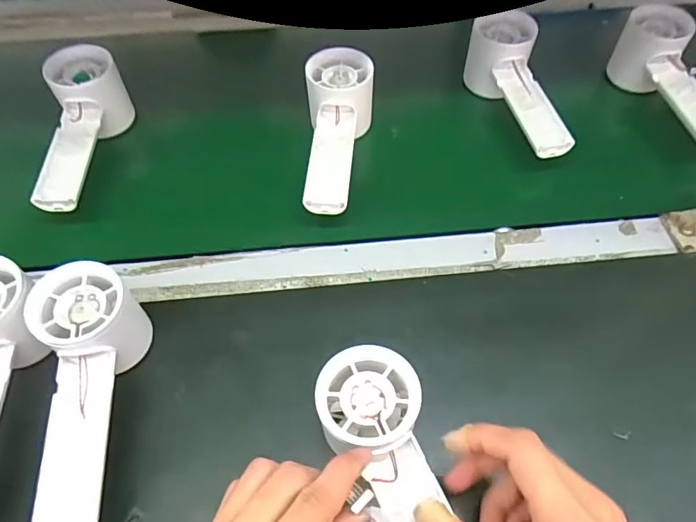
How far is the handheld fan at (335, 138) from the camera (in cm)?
41.8
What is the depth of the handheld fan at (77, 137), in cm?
41.4
